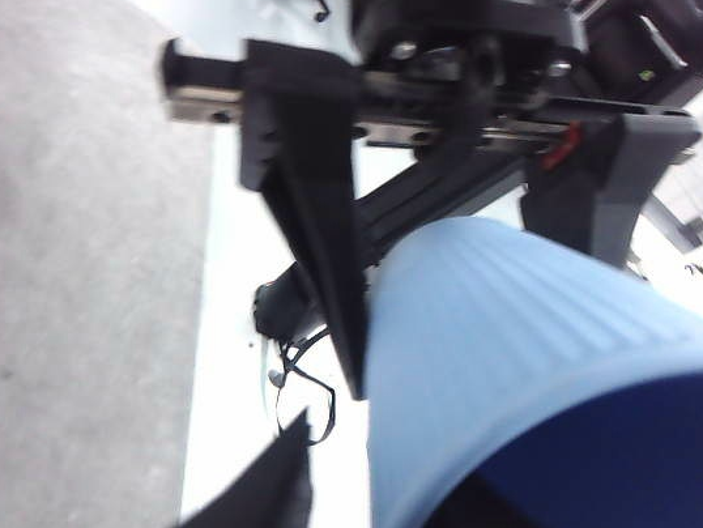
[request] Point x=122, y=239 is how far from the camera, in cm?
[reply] About 51 cm
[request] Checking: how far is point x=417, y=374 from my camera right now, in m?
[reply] About 0.10 m
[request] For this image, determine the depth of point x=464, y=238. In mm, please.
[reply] About 141 mm
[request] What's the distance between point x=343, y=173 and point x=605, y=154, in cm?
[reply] About 10 cm
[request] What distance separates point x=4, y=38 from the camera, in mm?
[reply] About 563 mm
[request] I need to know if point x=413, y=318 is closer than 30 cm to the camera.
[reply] Yes
